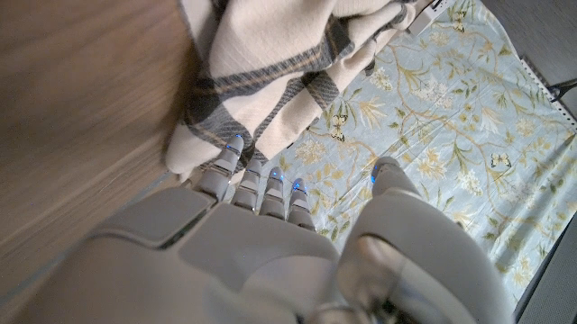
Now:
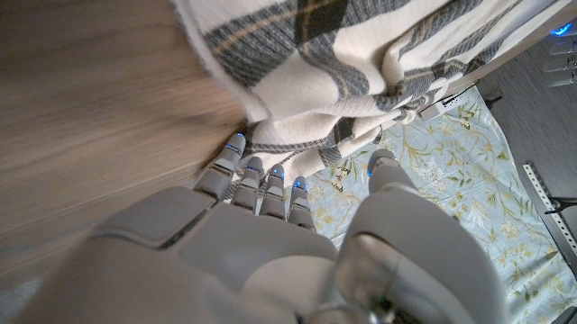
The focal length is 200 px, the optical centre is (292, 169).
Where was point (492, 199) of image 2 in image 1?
[502, 100]
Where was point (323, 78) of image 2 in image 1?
out of view
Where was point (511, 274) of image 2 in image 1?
[533, 171]
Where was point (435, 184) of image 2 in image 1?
[440, 102]
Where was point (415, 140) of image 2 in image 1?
[409, 61]
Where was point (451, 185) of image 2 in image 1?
[457, 99]
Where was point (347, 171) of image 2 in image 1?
[344, 117]
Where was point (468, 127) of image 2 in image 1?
[462, 30]
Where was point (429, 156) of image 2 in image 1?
[428, 74]
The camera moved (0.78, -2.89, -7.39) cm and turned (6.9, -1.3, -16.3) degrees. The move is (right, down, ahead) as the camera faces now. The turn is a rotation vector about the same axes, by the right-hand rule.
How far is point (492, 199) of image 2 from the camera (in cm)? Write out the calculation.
Match in image 1: (502, 100)
Lens distortion: small, but non-square pixels can throw off triangulation
Estimated depth ≈ 80.7 cm
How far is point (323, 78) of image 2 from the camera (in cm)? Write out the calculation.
Match in image 1: out of view, so can't triangulate
Estimated depth ≈ 16.0 cm
